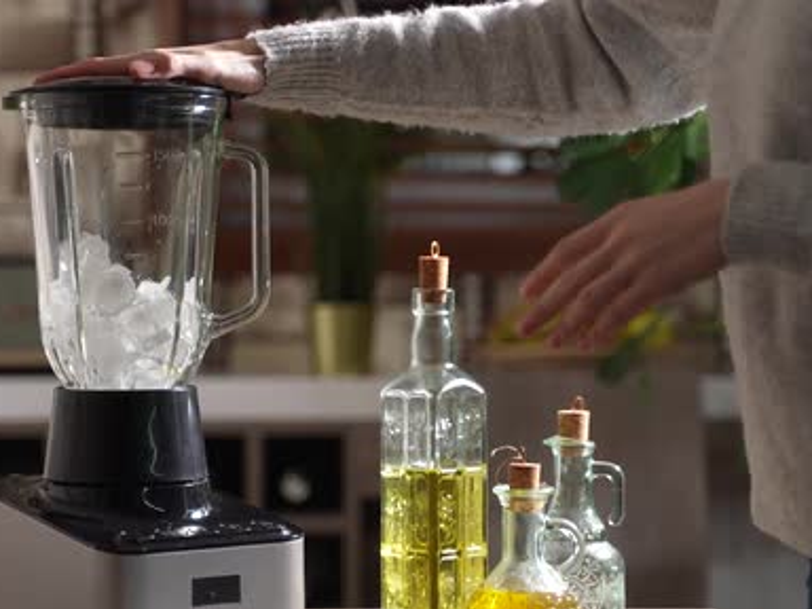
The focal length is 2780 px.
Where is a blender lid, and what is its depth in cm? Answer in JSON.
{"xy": [121, 104], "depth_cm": 182.6}
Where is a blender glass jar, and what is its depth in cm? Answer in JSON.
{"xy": [132, 227], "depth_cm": 191.2}
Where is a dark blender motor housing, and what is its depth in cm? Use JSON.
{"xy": [138, 497], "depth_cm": 180.7}
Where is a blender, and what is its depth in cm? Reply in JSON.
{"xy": [132, 404], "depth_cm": 180.9}
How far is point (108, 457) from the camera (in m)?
1.80
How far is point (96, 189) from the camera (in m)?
1.93
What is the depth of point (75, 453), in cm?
181.7
